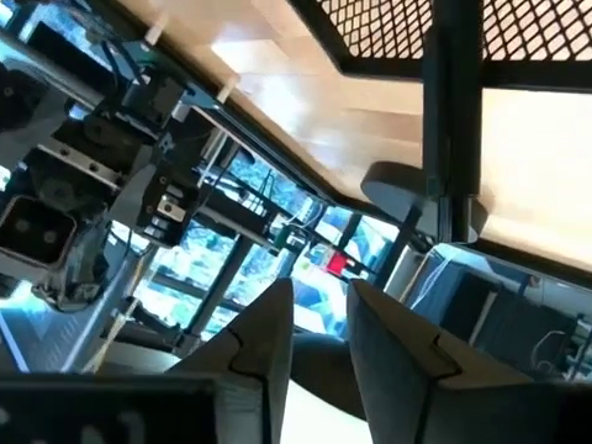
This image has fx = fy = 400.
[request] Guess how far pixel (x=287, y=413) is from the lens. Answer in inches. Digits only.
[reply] 16
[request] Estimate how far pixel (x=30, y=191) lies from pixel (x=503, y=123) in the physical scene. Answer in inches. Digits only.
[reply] 13
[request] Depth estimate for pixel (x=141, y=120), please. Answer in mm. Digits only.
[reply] 473
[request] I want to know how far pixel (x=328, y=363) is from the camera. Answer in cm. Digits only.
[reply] 44
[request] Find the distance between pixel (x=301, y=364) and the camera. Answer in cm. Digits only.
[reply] 43
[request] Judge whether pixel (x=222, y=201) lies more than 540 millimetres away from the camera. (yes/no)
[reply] Yes.
